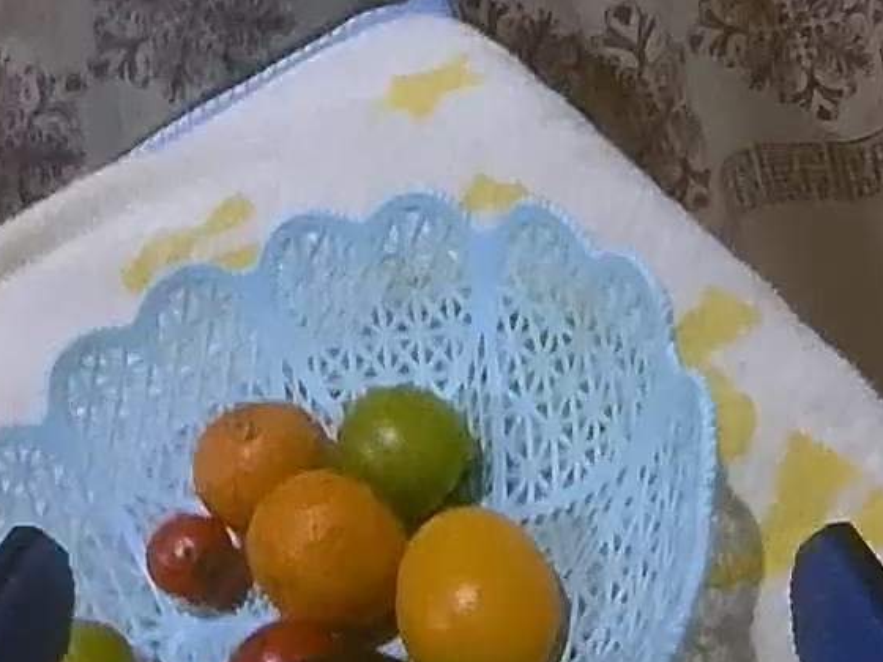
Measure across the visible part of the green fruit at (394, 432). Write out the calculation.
True size: about 3.3 cm
Opposite edges: (359, 397), (453, 490)
Size in the image = sqrt((453 - 359)^2 + (490 - 397)^2) = 132 px
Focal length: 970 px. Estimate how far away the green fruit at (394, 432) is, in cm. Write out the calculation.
Depth = focal length * true size / size in the image = 970 * 3.3 / 132 = 24.2 cm
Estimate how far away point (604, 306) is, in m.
0.218
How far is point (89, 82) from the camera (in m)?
0.570
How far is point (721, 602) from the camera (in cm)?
19.4
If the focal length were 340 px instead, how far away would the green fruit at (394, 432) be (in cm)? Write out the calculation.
Depth = focal length * true size / size in the image = 340 * 3.3 / 132 = 8.5 cm
